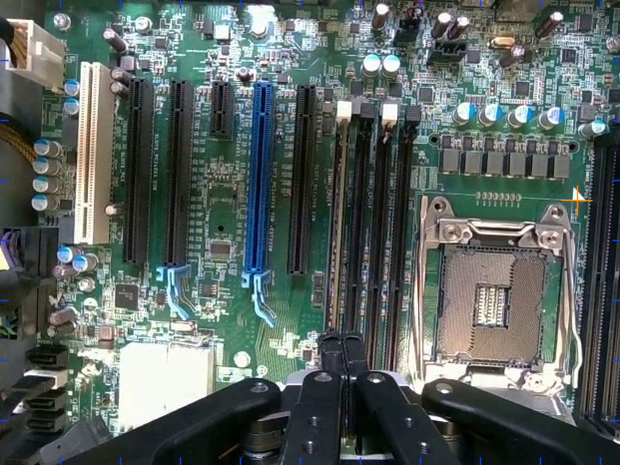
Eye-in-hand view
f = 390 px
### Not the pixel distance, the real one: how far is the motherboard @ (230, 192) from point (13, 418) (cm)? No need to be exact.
15

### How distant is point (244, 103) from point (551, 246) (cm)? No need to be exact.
16

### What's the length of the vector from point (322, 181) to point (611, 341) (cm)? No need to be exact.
16

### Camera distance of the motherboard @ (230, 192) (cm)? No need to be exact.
20

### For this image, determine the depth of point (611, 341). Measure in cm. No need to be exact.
19

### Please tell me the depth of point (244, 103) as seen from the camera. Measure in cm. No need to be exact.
20

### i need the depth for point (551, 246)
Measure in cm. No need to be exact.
19

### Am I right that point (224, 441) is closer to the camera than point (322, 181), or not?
yep

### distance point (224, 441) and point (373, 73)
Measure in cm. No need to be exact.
17

